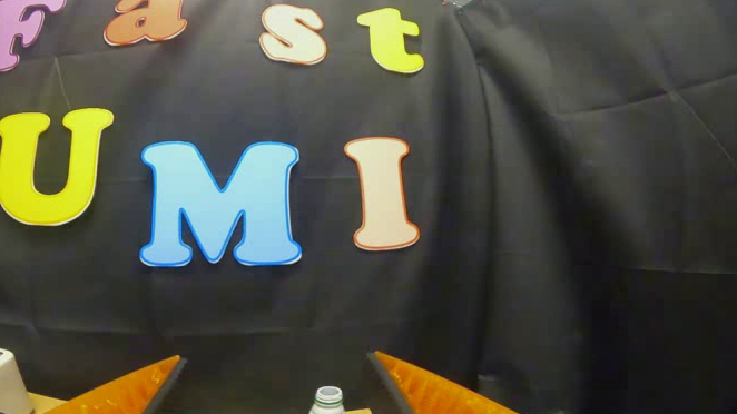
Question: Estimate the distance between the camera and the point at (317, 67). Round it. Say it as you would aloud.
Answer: Eighty-five centimetres

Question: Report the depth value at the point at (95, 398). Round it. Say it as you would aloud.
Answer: Eight centimetres

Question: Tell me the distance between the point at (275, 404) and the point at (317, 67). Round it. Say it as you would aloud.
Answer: Ninety-five centimetres

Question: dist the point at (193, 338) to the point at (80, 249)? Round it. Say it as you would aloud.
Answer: Thirty-three centimetres

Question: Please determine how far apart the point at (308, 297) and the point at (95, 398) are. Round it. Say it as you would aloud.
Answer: Seventy-two centimetres

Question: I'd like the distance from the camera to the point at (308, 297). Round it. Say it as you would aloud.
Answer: Seventy-eight centimetres

